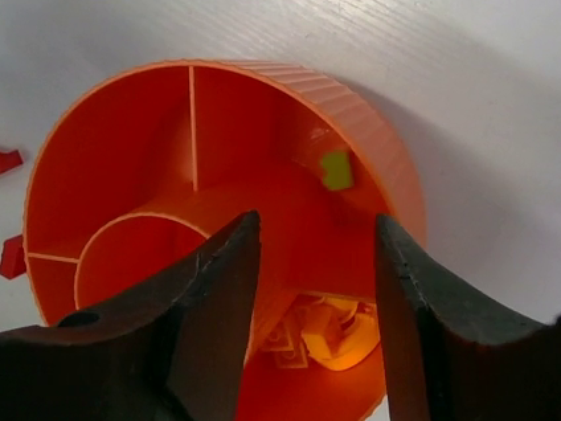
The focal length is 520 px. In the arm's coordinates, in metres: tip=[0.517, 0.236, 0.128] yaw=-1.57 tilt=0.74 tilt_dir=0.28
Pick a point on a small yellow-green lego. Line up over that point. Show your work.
Small yellow-green lego: at (339, 179)
Going straight down, the gripper lands at: (370, 171)
Error right in the image ≈ -0.012 m
Error up in the image ≈ -0.002 m
Image right, in the arm's axes = (cos(yaw), sin(yaw)) = (cos(-1.57), sin(-1.57)) = (0.001, -1.000)
Image up, in the arm's axes = (-sin(yaw), cos(yaw)) = (1.000, 0.001)
Move = error right × image right + error up × image up = -0.012 × (0.001, -1.000) + (-0.002) × (1.000, 0.001) = (-0.002, 0.012) m
New position = tip + move = (0.517, 0.236) + (-0.002, 0.012) = (0.515, 0.248) m
Distance to move = √((-0.002)² + 0.012²) = 0.012 m
Lined up already (within 0.02 m)? 0.012 < 0.02, so yes
